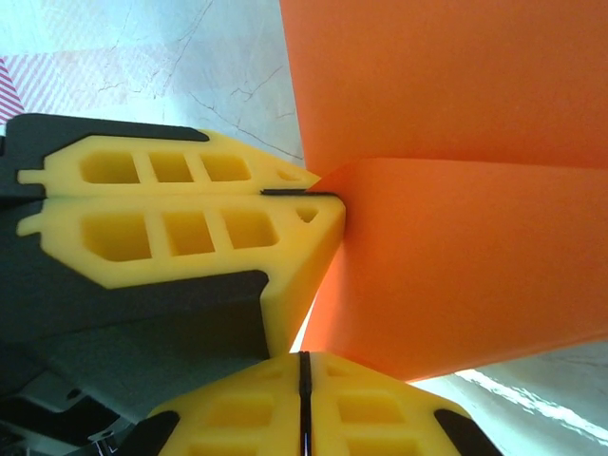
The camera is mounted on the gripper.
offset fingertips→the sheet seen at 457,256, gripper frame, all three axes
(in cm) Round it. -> 3 cm right, then 4 cm up, then 1 cm back
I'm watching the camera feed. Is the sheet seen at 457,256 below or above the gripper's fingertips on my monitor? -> above
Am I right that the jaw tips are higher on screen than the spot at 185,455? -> yes
